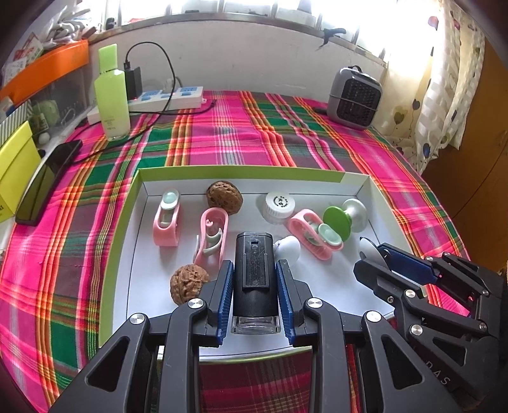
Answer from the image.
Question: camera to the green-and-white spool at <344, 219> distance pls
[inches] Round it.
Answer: 6 inches

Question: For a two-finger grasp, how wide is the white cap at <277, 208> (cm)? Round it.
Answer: 3 centimetres

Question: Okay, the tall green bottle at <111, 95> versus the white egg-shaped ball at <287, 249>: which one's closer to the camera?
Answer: the white egg-shaped ball

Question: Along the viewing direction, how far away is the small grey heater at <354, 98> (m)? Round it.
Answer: 0.31 metres

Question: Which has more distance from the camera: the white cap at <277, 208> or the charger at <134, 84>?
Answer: the charger

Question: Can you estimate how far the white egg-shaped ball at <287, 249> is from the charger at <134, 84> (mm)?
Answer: 395 millimetres

